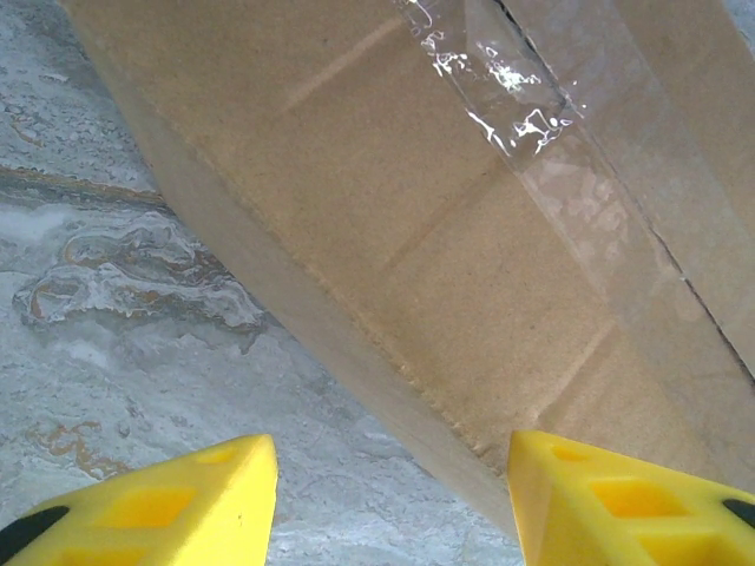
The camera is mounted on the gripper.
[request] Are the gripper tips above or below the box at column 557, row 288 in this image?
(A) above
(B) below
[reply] (B) below
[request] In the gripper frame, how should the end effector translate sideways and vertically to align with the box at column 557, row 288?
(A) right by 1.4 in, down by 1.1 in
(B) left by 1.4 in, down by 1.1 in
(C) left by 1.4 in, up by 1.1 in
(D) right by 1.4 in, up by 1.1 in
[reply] (D) right by 1.4 in, up by 1.1 in
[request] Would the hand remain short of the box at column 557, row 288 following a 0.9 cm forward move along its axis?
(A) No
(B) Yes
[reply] (B) Yes
